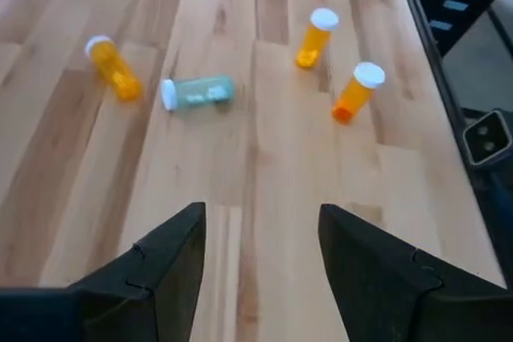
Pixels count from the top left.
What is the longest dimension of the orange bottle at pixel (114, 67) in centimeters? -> 6.9
